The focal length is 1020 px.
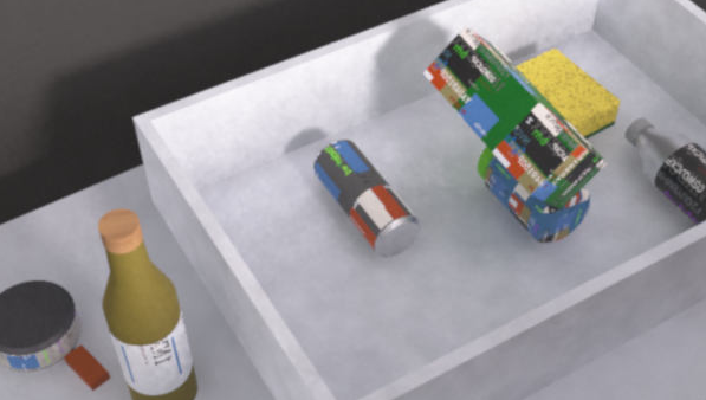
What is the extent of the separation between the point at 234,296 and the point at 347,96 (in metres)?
0.311

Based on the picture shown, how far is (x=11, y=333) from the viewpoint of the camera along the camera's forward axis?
931mm

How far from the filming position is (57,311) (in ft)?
3.105

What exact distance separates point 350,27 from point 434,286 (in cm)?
49.6

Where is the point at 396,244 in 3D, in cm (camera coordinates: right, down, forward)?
(4.4, 4.4, 101.2)

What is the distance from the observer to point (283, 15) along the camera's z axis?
4.240ft

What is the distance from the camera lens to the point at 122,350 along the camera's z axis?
83.8 centimetres

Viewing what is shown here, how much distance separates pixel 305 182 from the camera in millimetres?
1099

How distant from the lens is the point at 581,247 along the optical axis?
103.4 cm

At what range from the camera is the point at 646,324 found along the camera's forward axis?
3.133ft

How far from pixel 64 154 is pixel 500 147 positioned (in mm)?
566

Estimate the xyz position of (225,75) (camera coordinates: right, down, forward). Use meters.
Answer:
(-0.163, -0.159, 1.302)

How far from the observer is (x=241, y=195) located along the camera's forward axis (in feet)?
3.566

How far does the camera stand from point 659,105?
1177mm

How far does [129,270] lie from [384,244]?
30.2 cm

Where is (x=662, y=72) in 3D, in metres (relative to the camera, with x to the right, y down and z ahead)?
(0.363, -0.149, 1.185)

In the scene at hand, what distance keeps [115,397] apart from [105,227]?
0.234 m
